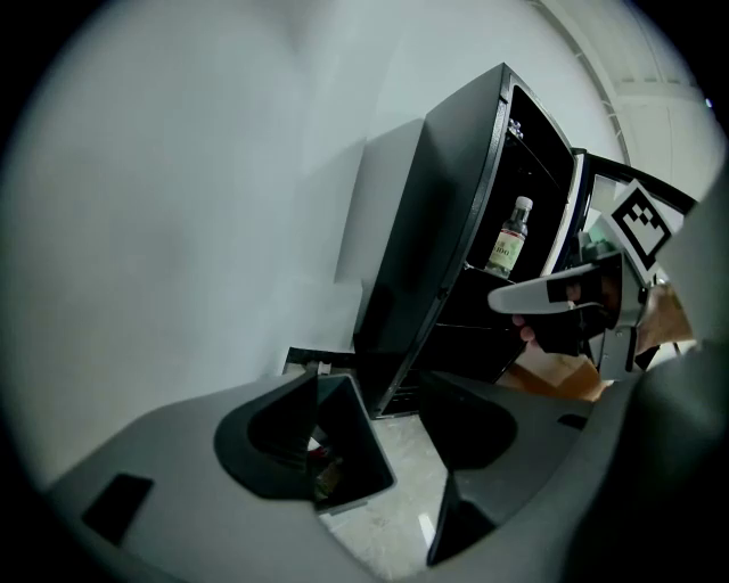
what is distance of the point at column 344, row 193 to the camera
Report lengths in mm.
The camera is separated from the point at column 344, row 193 by 456 millimeters.

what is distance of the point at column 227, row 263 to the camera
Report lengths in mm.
The camera is separated from the point at column 227, row 263 by 182 millimeters.

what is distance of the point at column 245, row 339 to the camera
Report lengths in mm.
The camera is separated from the point at column 245, row 339 by 264 millimeters.

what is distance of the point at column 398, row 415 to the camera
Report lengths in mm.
The camera is separated from the point at column 398, row 415 by 540 millimeters.

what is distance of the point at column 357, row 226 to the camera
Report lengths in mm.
The camera is separated from the point at column 357, row 226 by 572 millimeters.

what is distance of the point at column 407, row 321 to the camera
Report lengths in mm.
The camera is separated from the point at column 407, row 321 by 417 millimeters.

